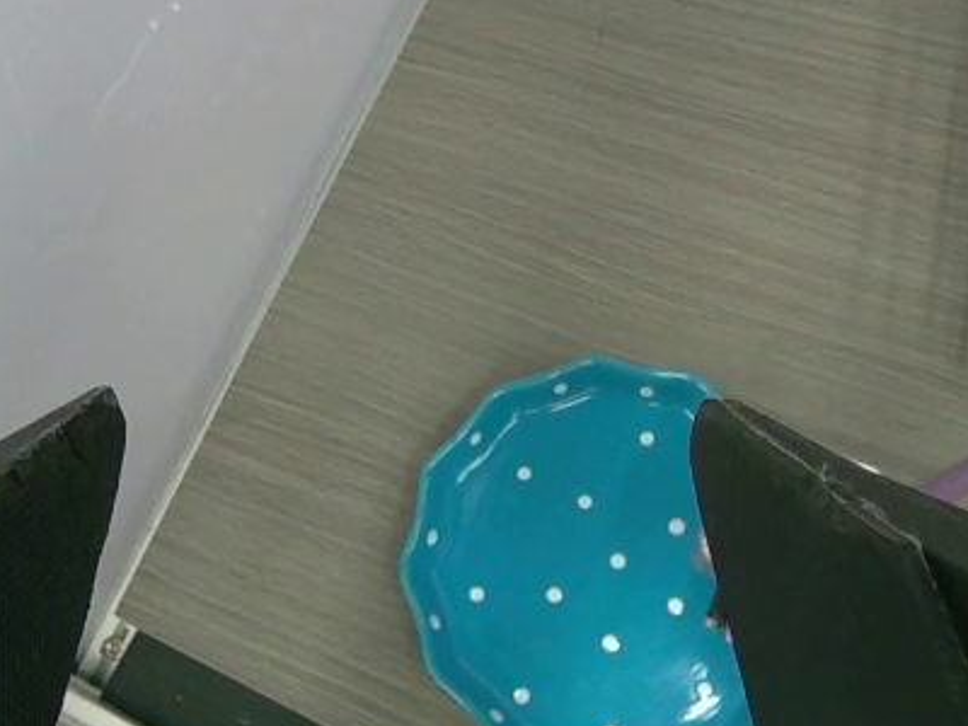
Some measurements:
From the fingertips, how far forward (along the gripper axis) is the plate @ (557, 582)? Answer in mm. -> about 103 millimetres
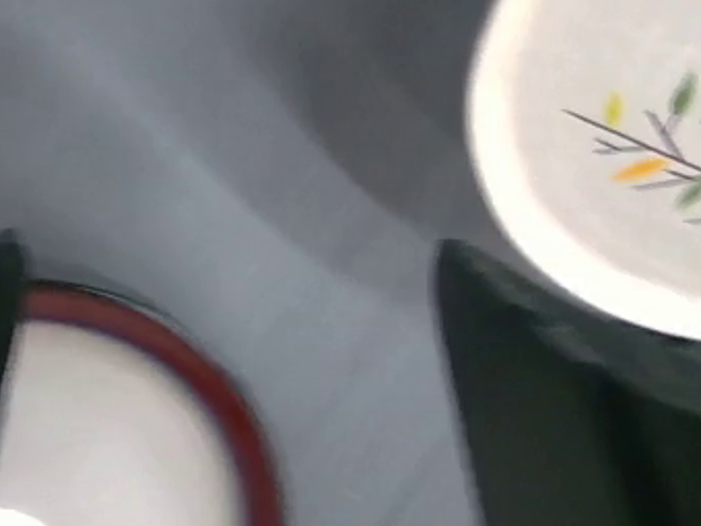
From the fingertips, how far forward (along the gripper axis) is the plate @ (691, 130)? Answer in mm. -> about 62 millimetres
